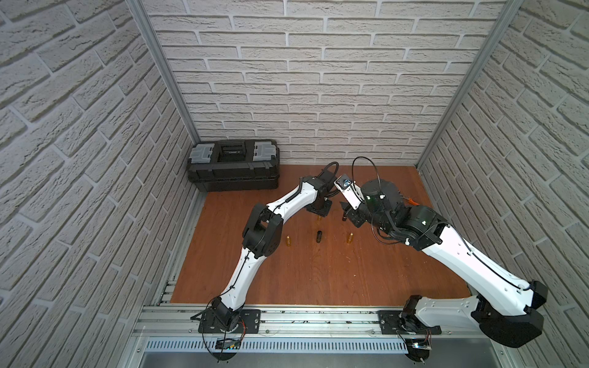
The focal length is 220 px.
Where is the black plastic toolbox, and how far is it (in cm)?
(236, 164), 98.2 cm
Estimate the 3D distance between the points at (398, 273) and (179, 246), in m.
0.93
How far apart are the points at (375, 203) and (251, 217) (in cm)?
32.7
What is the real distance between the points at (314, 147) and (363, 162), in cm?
30.3
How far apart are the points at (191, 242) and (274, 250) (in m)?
0.51
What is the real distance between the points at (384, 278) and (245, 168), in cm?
73.0
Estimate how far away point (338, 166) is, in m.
0.89
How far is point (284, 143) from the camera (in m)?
1.16
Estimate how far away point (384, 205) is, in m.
0.47
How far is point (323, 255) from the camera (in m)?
0.91
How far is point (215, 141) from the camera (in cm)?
113.6
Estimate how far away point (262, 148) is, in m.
1.05
